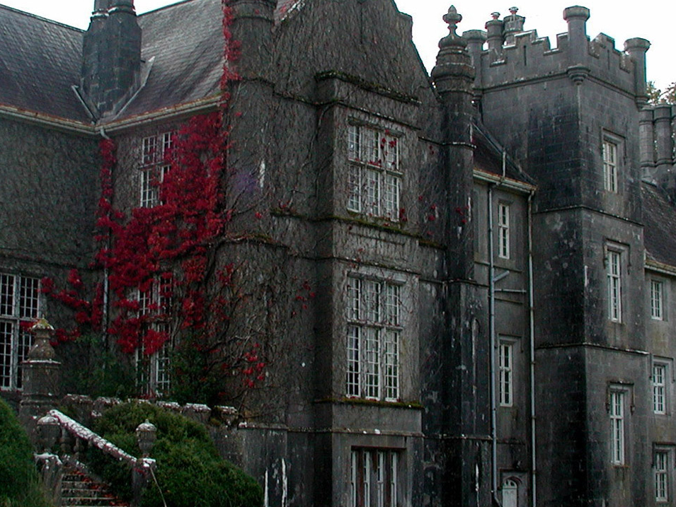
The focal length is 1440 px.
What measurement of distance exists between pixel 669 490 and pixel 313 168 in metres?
17.7

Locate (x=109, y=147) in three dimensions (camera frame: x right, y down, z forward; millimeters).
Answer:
(-5116, -2378, 32361)

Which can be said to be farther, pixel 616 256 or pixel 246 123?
pixel 616 256

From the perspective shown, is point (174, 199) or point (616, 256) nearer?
point (174, 199)

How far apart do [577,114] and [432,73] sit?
524cm

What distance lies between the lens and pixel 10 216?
3052 centimetres

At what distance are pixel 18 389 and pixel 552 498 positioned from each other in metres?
14.2

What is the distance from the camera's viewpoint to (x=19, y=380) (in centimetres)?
3045

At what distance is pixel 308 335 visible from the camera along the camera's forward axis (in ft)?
97.9

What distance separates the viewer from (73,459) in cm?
2432

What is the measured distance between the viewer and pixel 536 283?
3764 cm

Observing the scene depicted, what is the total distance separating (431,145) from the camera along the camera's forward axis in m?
33.5

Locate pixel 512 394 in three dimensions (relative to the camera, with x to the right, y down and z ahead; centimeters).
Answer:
(445, 362, 3682)

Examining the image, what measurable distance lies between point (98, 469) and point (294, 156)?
352 inches

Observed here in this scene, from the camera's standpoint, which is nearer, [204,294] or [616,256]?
[204,294]

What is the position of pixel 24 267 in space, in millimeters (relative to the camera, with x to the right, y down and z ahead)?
(-6634, 298, 30627)

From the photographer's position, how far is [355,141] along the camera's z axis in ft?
103

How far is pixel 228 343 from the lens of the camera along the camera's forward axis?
94.7 ft

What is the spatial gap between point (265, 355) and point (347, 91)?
6.26 m

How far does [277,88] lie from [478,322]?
7865 millimetres

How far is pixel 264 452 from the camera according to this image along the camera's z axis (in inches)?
1104
